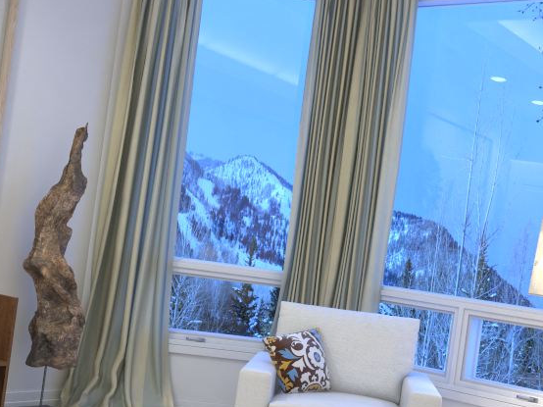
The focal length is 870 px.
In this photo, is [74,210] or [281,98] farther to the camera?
[281,98]

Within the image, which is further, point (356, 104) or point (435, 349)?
point (356, 104)

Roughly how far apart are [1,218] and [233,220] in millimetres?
1150

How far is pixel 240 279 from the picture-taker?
454 cm

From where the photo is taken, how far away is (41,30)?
13.7 feet

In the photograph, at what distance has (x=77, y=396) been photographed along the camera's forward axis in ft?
14.1

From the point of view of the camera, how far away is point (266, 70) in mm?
4647

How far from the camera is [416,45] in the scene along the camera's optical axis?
177 inches

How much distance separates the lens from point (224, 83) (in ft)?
15.2

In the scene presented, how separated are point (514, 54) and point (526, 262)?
1002mm

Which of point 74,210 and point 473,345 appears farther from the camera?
point 74,210

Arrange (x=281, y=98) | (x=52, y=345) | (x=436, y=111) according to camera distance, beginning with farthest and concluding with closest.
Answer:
(x=281, y=98) → (x=436, y=111) → (x=52, y=345)

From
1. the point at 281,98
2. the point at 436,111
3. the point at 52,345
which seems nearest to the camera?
the point at 52,345

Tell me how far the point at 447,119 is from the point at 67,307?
2.03 meters

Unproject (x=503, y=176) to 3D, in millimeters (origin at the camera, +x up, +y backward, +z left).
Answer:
(133, -4070, -1103)

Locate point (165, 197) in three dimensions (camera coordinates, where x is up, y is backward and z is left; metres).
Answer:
(0.03, -4.42, 0.53)

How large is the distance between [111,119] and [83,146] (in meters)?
0.21

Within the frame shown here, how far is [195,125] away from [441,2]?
1404mm

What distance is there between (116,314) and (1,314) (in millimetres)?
977

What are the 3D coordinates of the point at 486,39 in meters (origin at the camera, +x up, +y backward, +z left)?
(0.80, -4.23, -1.05)

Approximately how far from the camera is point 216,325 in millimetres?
4509

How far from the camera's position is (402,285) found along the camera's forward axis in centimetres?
435

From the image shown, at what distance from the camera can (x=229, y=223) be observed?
460 centimetres
